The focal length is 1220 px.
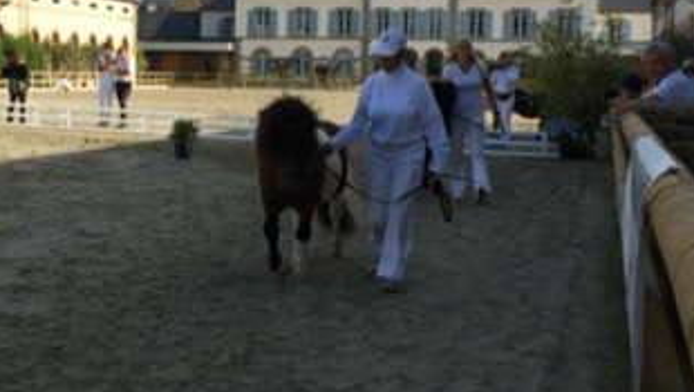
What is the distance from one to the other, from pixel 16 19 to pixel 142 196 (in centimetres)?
4823

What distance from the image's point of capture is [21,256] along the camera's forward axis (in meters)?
9.63

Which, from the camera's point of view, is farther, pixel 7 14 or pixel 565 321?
pixel 7 14

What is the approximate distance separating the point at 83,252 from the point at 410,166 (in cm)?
299

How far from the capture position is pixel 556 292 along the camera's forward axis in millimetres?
9069

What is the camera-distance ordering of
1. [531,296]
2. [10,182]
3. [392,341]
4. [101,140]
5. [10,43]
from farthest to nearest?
[10,43], [101,140], [10,182], [531,296], [392,341]

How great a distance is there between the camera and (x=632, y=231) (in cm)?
594

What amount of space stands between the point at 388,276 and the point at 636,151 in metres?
3.16

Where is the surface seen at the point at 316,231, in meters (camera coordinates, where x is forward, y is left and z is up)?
(11.50, 0.29, -0.33)

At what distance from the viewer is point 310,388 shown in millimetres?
6214

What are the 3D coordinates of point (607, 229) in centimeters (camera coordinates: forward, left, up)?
(1256, -256, -33)

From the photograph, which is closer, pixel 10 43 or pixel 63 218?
pixel 63 218

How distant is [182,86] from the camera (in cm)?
7153

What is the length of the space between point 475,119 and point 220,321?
6.74 meters

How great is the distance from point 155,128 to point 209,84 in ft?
162

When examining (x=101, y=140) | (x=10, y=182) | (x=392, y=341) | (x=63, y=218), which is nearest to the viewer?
(x=392, y=341)

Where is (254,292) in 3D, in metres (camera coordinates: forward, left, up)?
(8.65, 0.66, -0.68)

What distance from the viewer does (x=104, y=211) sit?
12.6m

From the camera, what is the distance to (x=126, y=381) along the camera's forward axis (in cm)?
615

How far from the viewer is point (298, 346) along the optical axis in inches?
281

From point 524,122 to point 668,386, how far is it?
92.2 feet

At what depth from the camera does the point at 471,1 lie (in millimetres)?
79328

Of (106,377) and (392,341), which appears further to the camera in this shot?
(392,341)
